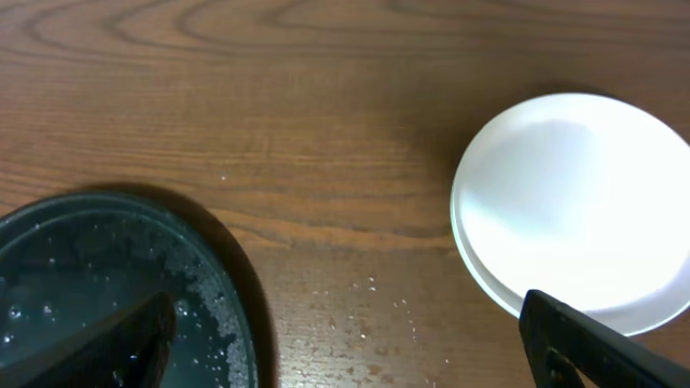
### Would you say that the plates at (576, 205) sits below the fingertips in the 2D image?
No.

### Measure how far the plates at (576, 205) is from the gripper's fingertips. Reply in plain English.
Right now, the plates at (576, 205) are 27.3 cm from the gripper tips.

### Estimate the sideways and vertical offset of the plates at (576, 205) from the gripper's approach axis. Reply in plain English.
In the gripper's frame, pointing the fingers straight at the plates at (576, 205) calls for a shift of 19.2 cm right and 5.7 cm down.

